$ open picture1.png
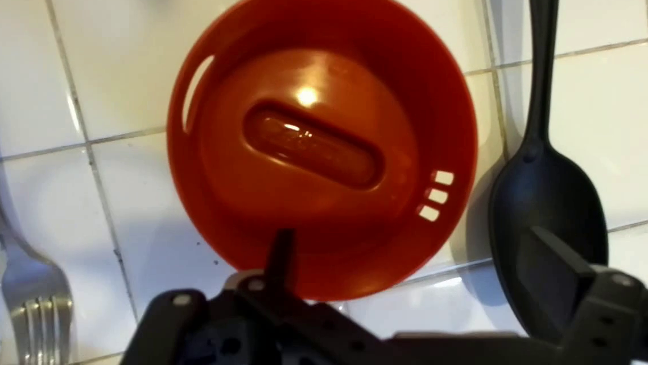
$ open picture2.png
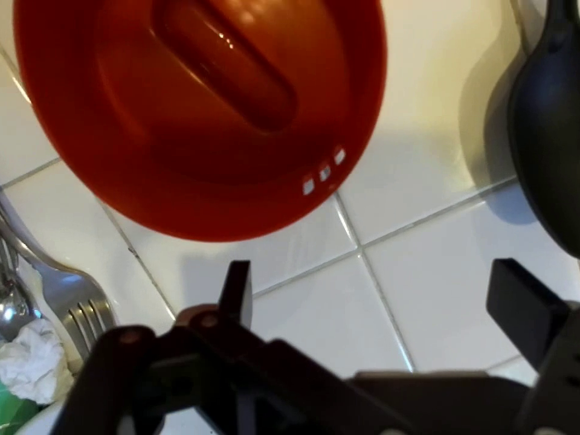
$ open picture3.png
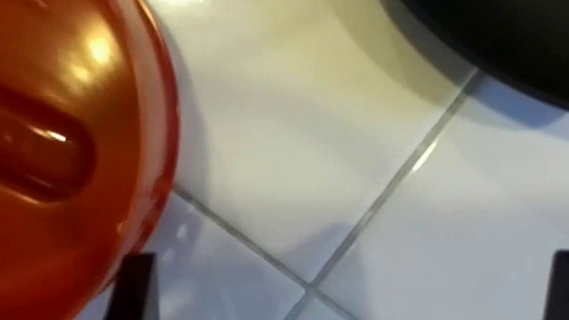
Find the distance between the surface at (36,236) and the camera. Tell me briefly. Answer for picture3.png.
212 mm, roughly.
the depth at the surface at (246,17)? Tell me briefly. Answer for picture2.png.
The depth is 202 mm.
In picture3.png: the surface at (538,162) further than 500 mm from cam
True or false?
False
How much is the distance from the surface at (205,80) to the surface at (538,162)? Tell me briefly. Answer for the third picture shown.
That's roughly 105 mm.
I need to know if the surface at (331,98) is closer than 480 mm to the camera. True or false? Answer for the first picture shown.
True
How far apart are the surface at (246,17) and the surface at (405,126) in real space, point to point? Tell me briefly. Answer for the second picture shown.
Around 92 mm, point to point.
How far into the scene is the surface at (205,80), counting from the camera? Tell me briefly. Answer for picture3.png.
Looks like 224 mm.
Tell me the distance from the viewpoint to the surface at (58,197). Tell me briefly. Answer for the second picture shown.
228 mm from the camera.
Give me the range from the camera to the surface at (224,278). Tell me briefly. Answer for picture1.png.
It's 228 mm away.
